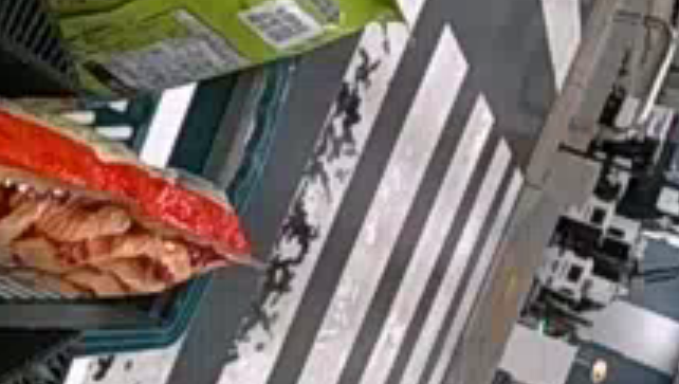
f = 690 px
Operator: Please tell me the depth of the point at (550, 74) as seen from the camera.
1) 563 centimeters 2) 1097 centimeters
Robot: 1
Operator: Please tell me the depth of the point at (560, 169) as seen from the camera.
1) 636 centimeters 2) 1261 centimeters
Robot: 1
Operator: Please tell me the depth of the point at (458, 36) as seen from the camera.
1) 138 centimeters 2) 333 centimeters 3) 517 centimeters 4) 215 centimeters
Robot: 2
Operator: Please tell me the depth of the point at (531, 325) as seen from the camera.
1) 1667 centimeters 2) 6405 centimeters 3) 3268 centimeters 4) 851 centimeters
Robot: 4
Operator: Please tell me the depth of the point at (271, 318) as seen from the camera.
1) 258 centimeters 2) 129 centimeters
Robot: 1
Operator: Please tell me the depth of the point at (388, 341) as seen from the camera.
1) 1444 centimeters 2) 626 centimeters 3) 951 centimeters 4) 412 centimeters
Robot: 4
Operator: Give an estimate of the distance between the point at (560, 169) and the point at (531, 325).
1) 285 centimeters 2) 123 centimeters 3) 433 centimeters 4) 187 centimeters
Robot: 1
